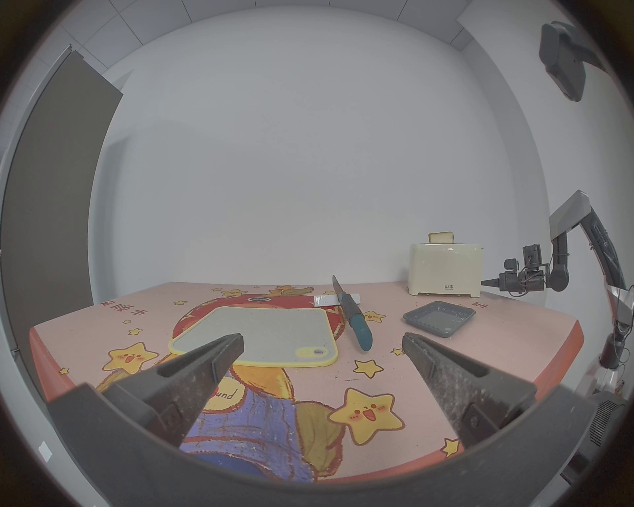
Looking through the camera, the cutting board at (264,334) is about 26.6 centimeters away.
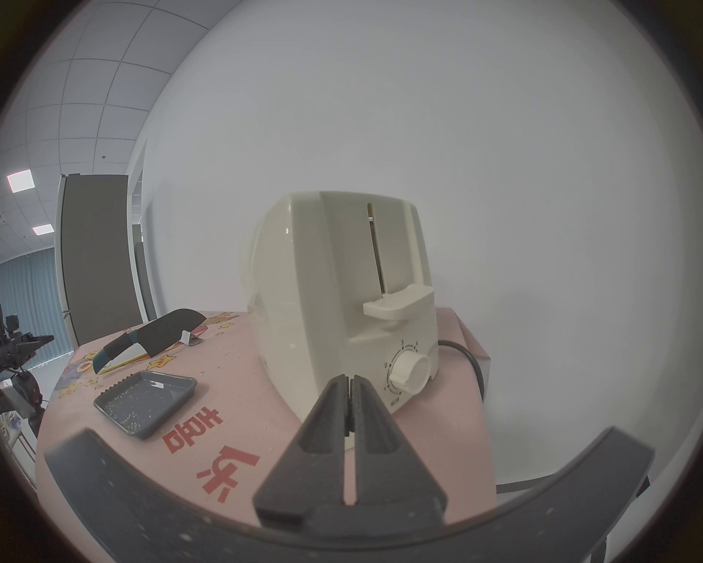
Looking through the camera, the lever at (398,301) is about 10.5 centimeters away.
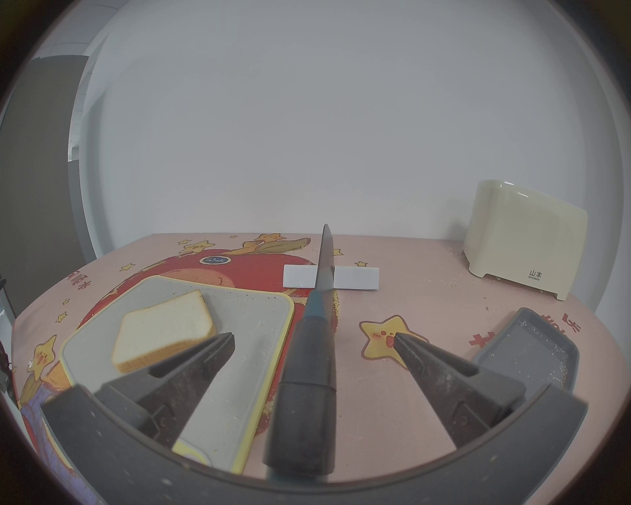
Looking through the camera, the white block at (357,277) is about 19.5 centimeters away.
